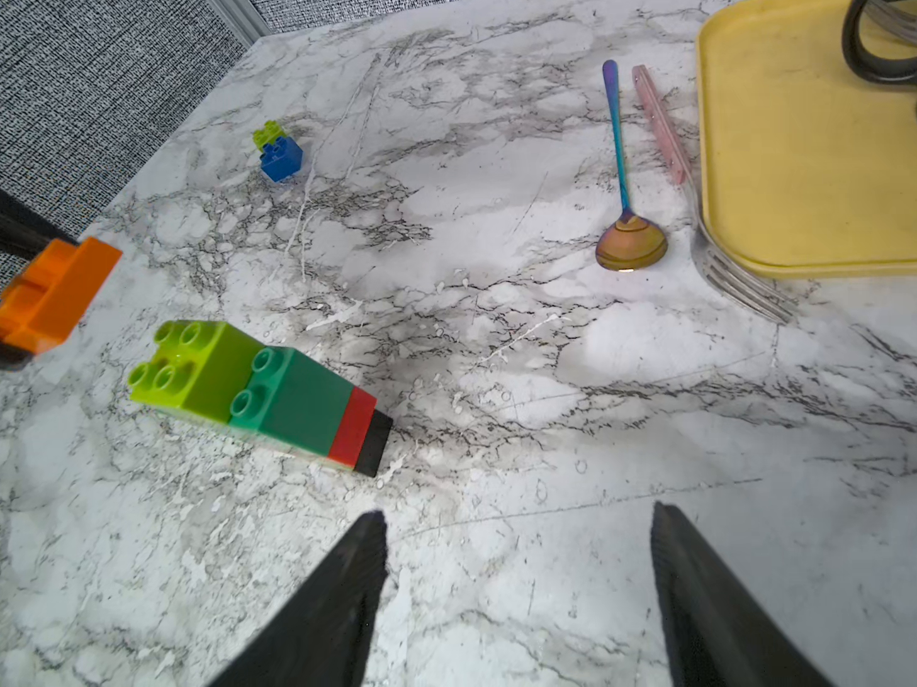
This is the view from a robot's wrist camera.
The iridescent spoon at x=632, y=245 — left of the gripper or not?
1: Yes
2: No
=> 2: No
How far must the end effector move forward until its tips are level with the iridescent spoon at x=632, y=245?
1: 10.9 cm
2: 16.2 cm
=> 2: 16.2 cm
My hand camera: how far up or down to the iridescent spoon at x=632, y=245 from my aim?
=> up by 0.7 cm
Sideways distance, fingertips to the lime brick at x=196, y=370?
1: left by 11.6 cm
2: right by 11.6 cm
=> 1: left by 11.6 cm
